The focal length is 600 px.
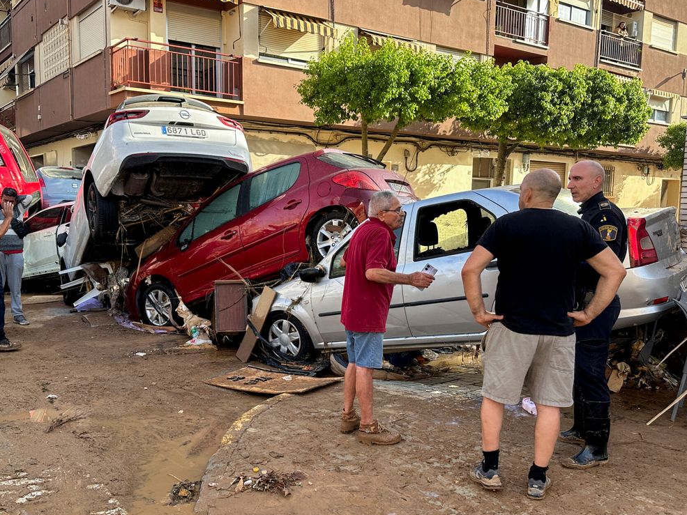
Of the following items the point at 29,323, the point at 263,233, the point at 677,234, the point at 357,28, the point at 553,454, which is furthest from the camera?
the point at 357,28

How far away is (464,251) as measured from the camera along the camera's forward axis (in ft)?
15.5

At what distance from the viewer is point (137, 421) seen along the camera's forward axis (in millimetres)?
4182

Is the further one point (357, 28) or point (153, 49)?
point (357, 28)

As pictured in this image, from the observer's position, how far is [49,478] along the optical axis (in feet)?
10.6

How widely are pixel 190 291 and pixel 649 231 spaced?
4.84m

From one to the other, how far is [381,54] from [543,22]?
11376mm

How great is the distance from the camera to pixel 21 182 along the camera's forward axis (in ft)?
35.7

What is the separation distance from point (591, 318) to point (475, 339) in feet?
5.45

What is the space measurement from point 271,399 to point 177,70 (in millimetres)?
12660

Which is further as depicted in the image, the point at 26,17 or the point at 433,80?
the point at 26,17

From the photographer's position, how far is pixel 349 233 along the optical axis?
5.59 metres

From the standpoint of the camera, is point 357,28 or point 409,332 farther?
point 357,28

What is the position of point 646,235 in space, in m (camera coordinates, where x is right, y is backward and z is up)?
(2.11, -4.29, 0.15)

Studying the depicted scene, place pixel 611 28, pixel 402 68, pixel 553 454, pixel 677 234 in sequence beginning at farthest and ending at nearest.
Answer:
1. pixel 611 28
2. pixel 402 68
3. pixel 677 234
4. pixel 553 454

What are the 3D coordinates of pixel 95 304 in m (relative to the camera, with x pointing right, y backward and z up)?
(-3.65, -8.54, -0.69)

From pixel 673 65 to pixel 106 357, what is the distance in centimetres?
2784

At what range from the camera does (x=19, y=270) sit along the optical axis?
7.51m

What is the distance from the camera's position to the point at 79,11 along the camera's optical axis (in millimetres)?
16361

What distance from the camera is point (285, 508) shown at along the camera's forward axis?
2.87 m

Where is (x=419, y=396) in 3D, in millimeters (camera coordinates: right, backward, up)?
(573, -4568, -1061)

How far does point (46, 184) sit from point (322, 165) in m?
8.99

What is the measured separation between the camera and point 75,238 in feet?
26.3
